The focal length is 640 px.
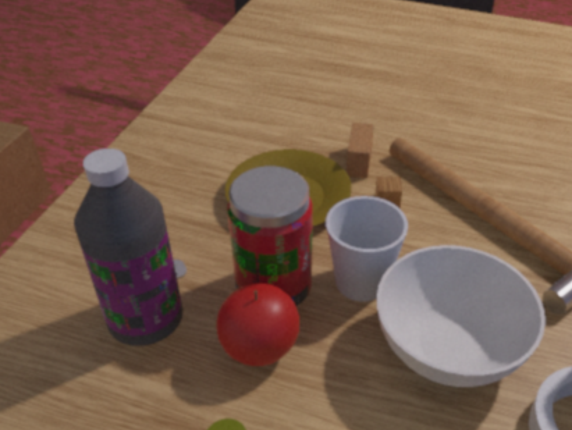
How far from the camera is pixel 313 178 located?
2.473 ft

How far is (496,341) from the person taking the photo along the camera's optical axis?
56.8 cm

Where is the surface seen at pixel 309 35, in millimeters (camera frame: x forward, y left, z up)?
(1035, -39, 288)

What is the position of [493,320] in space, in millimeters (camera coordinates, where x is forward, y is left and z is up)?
(581, -192, -98)

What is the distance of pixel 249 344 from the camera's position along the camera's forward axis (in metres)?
0.527

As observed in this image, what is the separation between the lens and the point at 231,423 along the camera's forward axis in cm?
49.8

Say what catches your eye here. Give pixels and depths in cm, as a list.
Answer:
- cup (363,233): 63.3 cm
- box (359,150): 73.8 cm
- hammer (521,231): 65.5 cm

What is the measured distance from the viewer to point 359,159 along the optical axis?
74.3cm

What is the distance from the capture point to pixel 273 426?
0.523m

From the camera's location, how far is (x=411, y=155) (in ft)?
2.478

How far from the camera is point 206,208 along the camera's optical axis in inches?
28.58

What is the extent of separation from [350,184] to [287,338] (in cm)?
24.4
